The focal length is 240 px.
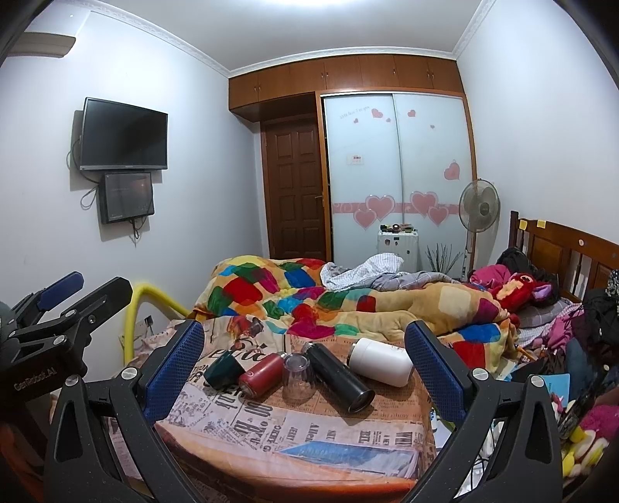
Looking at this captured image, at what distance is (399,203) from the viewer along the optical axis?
2.074 m

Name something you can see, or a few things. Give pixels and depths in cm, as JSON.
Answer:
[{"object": "red flask", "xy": [261, 372], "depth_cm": 44.4}, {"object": "white flask", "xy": [383, 360], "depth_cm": 41.9}, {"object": "dark green cup", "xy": [223, 368], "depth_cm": 45.8}, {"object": "black flask", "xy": [337, 376], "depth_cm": 41.1}]

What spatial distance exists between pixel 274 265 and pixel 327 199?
1.186 metres

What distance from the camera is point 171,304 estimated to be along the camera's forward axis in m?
1.466

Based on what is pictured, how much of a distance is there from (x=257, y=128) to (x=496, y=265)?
3.056 m

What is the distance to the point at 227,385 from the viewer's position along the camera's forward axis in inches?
18.36

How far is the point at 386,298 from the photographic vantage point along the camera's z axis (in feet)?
2.862

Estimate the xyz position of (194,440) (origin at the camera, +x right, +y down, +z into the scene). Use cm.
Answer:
(-20.1, 34.7, 31.6)

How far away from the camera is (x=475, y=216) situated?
4.707 feet

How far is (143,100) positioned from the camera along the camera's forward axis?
112.7 cm

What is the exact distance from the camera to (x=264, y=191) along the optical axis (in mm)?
3039

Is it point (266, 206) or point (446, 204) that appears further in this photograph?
point (266, 206)

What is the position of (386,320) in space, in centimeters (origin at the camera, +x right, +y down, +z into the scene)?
(29.5, 22.3, 77.3)

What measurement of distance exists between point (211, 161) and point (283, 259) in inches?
63.93

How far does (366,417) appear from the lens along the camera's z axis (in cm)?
35.9

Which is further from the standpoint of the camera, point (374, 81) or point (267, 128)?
point (267, 128)

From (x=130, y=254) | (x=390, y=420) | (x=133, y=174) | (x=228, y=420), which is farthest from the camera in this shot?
(x=130, y=254)

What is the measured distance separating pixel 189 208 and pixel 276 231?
4.838ft
